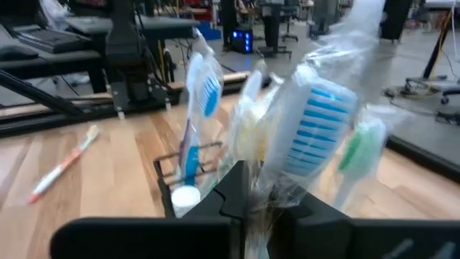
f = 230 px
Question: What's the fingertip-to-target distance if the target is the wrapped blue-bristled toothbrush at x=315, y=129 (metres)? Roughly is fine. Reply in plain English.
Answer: approx 0.05 m

